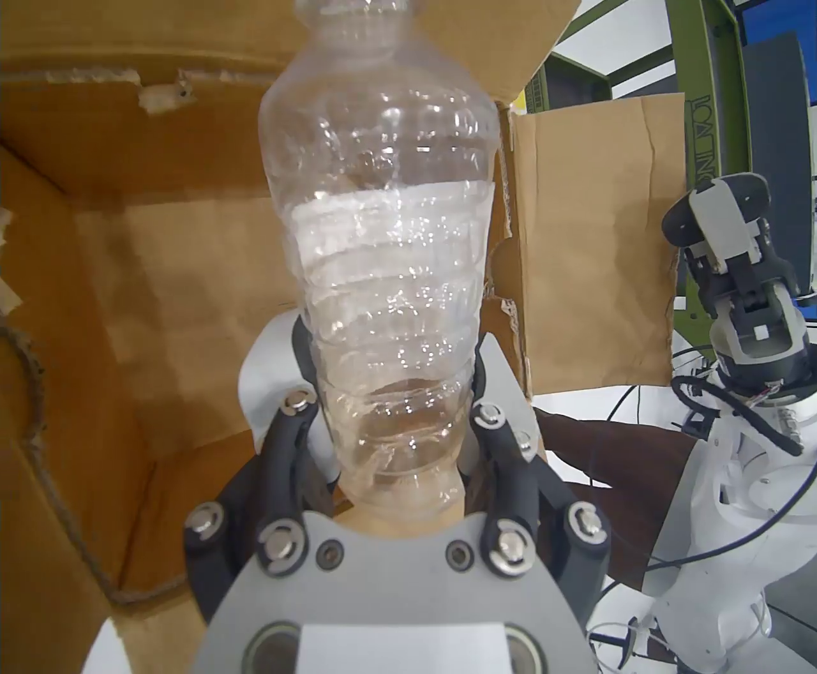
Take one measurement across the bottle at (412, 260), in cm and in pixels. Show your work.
True size ~ 6.2 cm
Endpoints: (287, 260), (484, 260)
Apparent size = 484 - 287 = 197 px
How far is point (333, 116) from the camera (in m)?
0.073
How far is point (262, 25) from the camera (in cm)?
12.1
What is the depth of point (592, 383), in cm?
26.3
